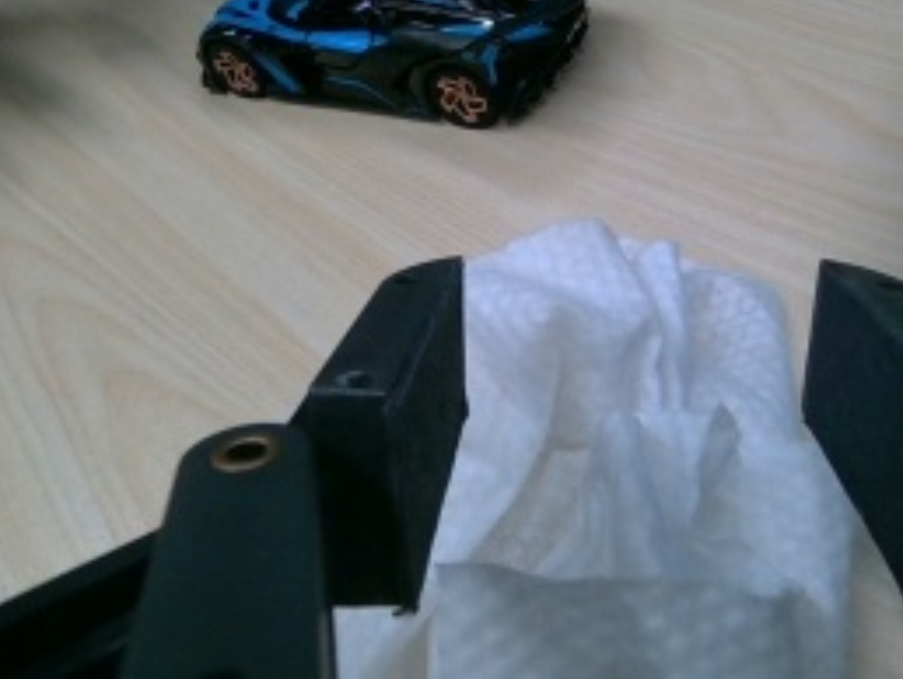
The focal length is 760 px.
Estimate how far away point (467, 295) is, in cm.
15.6
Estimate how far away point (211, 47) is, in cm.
25.6
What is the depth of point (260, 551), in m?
0.054
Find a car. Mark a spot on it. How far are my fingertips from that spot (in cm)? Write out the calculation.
Where the fingertips would meet: at (622, 303), depth ≈ 11.2 cm
Car: at (411, 33), depth ≈ 22.8 cm
Ahead = object depth − fingertip depth = 22.8 − 11.2 = 11.6 cm
Right of the fingertips ≈ -5.4 cm
Down from the fingertips ≈ -7.4 cm
Distance = √(ahead² + right² + down²) = √(11.6² + (-5.4)² + (-7.4)²) = 14.8 cm
